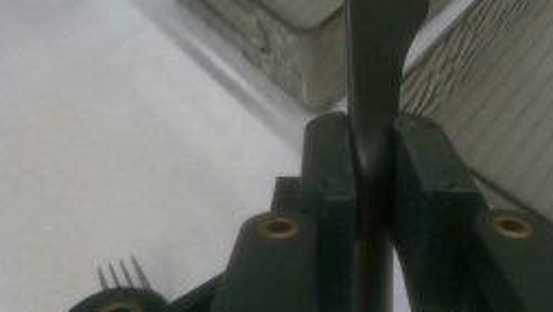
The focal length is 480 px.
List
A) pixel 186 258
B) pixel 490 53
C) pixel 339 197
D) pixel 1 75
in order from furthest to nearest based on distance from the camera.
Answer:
pixel 1 75 > pixel 490 53 > pixel 186 258 > pixel 339 197

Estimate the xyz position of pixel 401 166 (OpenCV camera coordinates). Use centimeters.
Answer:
(2.1, 0.2, 7.7)

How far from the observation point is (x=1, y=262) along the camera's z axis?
0.268 meters

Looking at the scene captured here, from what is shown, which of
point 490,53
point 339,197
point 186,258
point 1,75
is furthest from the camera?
point 1,75

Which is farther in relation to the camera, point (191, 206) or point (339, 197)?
point (191, 206)

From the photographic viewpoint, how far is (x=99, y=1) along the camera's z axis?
348mm

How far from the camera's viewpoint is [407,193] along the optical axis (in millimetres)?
72

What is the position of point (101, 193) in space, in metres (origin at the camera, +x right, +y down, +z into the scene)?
(-0.096, 0.020, 0.278)

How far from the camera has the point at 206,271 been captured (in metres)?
0.250

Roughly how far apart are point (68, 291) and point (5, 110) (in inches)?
5.13

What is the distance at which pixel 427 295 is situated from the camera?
0.069 meters

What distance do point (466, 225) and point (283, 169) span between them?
0.205 meters

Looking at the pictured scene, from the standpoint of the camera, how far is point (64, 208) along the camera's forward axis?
0.910 ft

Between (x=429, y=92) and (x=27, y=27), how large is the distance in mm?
281

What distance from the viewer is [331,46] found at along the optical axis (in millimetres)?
230

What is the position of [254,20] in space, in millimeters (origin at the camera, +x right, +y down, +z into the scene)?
(-11, -70, 243)

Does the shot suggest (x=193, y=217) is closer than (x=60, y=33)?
Yes

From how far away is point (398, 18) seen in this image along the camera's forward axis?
80 millimetres

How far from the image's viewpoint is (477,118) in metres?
0.263

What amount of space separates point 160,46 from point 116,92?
0.042m

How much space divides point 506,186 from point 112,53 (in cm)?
25.8

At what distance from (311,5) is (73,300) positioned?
22.3 cm

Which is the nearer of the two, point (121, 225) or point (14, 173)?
point (121, 225)
